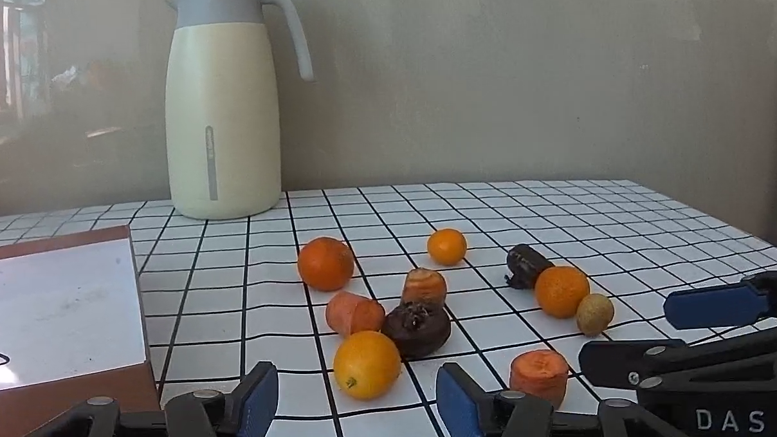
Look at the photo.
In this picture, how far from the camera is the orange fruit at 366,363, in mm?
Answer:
Along the camera's viewing axis, the orange fruit at 366,363 is 230 millimeters out.
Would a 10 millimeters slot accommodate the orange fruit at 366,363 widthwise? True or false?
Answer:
False
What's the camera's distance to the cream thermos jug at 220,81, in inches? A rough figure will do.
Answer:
From the viewpoint of this photo, the cream thermos jug at 220,81 is 18 inches away.
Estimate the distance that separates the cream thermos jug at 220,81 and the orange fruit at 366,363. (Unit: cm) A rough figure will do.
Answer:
In the real scene, the cream thermos jug at 220,81 and the orange fruit at 366,363 are separated by 35 centimeters, point to point.
